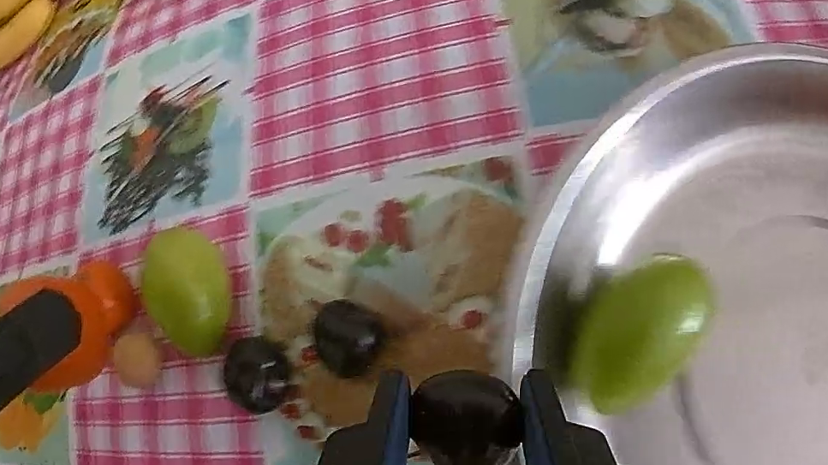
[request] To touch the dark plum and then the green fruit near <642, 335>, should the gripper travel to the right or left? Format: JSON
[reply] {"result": "right"}
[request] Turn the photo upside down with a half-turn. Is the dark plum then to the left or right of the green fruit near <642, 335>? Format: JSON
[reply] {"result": "right"}
